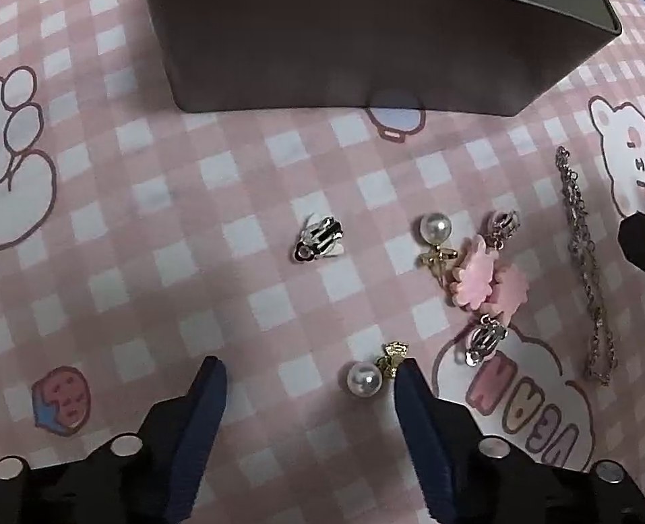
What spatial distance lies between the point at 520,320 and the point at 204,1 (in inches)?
5.73

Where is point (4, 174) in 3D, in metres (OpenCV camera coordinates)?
(-0.116, -0.032, 0.116)

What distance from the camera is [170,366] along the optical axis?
0.120 meters

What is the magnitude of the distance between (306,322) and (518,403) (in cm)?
8.7

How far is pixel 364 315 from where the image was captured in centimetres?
13.3

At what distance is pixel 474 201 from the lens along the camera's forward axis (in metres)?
0.146

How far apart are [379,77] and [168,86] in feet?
0.241

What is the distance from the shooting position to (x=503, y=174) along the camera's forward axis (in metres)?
0.150

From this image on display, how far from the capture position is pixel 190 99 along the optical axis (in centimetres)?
12.3

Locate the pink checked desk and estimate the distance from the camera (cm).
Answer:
(108,234), 12.1 cm

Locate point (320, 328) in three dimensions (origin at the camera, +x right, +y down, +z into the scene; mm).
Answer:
(-1, 21, 130)

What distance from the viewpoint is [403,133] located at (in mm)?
144

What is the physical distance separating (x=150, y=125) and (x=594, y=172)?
0.621 feet

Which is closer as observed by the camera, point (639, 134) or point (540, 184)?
point (540, 184)

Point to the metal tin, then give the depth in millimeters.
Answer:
[344, 52], 107 millimeters

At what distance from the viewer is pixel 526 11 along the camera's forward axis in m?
0.086

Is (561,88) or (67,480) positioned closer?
(67,480)

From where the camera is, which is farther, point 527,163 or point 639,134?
point 639,134

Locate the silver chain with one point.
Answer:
[586,268]

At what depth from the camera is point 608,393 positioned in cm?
14.8
